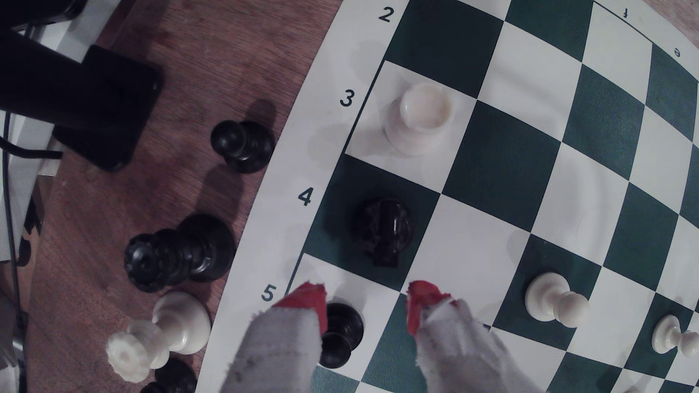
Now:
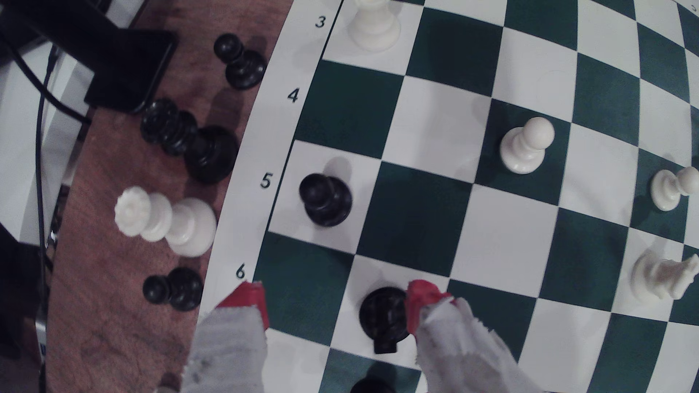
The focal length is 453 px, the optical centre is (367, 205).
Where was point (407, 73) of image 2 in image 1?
[444, 192]
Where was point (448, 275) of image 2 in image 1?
out of view
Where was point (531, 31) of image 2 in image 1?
[591, 152]
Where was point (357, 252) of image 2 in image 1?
[359, 380]
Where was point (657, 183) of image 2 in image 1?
[661, 331]
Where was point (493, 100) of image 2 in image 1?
[531, 236]
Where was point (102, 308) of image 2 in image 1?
[86, 370]
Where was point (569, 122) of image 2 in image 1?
[600, 266]
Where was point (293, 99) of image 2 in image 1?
[305, 202]
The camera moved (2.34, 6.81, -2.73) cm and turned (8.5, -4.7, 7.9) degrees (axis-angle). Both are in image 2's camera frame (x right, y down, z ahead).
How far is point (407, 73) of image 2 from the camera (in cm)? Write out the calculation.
In image 1: (444, 192)
Lens distortion: small
With the camera's turn undone = (444, 192) rotated by (-8.5, 4.7, -7.9) degrees = (485, 246)
Disparity in y = 246 - 73 = 173 px
Pixels from centre = 246 - 205 = 41 px
Depth = (focal length × move down - pixels from centre × move ahead) / disparity = (453 × 6.81 - 41 × (-2.73)) / 173 = (3084.93 - (-111.93)) / 173 = 3196.86 / 173 = 18.5 cm
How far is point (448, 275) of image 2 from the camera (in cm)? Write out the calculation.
In image 1: out of view, so can't triangulate
Depth ≈ 16.7 cm
